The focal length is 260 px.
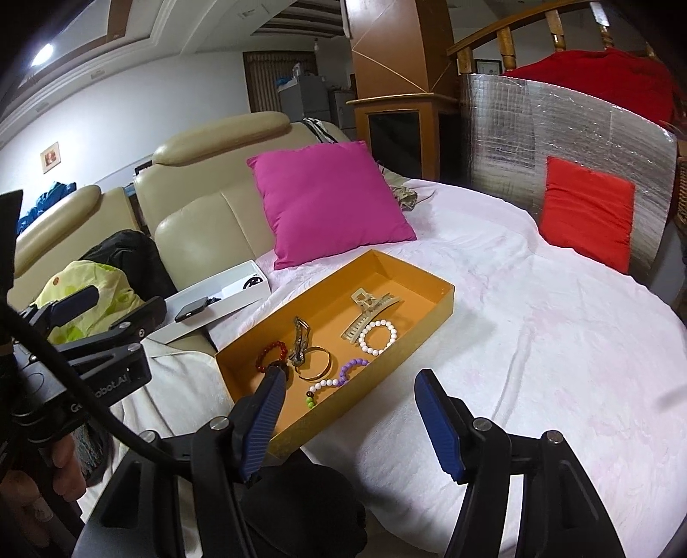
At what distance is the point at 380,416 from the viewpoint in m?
0.330

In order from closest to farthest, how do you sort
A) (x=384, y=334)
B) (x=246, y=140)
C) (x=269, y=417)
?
1. (x=269, y=417)
2. (x=384, y=334)
3. (x=246, y=140)

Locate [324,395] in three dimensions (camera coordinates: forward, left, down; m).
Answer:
(0.368, 0.034, 0.135)

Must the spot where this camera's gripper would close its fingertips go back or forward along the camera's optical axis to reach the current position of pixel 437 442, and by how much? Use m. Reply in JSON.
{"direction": "back", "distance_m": 0.046}

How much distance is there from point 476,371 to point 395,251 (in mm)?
388

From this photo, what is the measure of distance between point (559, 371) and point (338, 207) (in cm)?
60.3

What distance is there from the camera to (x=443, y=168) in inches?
39.18

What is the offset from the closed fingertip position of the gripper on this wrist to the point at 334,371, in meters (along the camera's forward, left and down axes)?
(0.267, 0.022, 0.068)

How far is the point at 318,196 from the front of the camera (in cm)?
62.9

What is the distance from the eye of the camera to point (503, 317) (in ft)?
1.383

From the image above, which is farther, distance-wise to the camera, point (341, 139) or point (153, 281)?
point (341, 139)

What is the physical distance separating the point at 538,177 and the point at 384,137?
0.712m

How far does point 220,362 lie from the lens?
15.74 inches

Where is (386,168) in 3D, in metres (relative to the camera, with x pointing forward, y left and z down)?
(1.048, -0.169, -0.590)

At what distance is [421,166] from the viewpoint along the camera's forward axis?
99.6 centimetres

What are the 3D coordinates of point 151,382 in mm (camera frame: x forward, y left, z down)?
(389, 379, 153)

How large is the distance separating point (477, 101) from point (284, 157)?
86.9cm

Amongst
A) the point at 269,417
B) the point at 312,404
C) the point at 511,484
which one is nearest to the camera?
the point at 269,417

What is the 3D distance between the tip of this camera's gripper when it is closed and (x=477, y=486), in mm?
86

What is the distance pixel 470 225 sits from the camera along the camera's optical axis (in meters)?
0.692

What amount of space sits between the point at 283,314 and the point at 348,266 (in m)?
0.152

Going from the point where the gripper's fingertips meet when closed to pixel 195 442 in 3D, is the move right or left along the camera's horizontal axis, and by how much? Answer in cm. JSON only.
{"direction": "left", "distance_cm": 4.9}

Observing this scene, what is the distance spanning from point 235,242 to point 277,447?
55.4 cm

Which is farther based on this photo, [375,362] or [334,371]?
[334,371]

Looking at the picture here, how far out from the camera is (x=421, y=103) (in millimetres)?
794

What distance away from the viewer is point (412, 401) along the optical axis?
33.6 cm

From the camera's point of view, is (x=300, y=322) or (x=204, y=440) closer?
(x=204, y=440)
